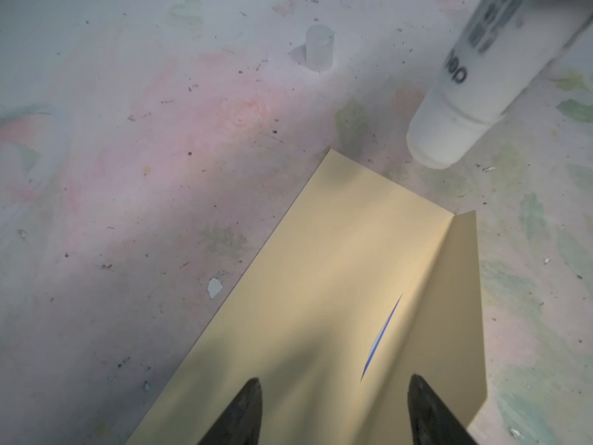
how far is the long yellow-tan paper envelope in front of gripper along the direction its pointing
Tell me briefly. 8.4 centimeters along the approach axis.
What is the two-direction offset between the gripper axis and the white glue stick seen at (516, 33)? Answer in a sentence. That's 4.4 centimeters to the right and 10.3 centimeters up.
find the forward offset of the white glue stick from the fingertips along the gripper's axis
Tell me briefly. 1.2 centimeters in the pointing direction.
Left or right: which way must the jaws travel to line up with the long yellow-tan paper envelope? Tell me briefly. Right!
